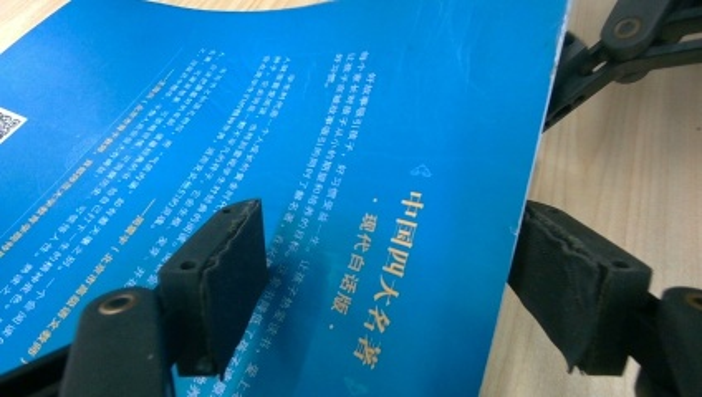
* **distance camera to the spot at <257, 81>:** 158 millimeters
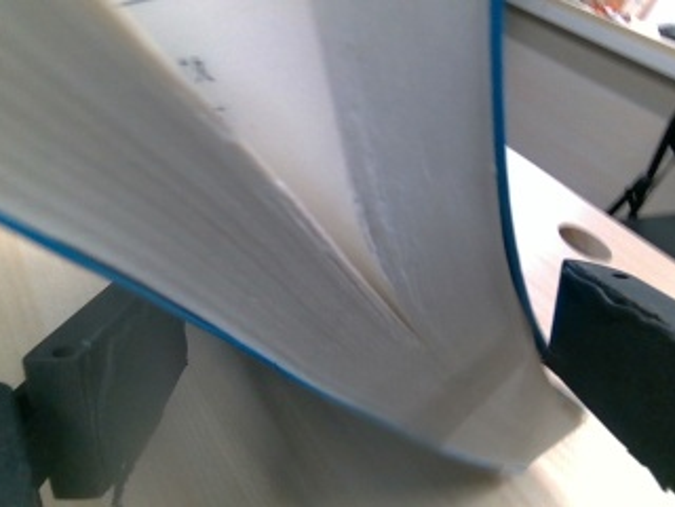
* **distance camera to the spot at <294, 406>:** 208 millimeters
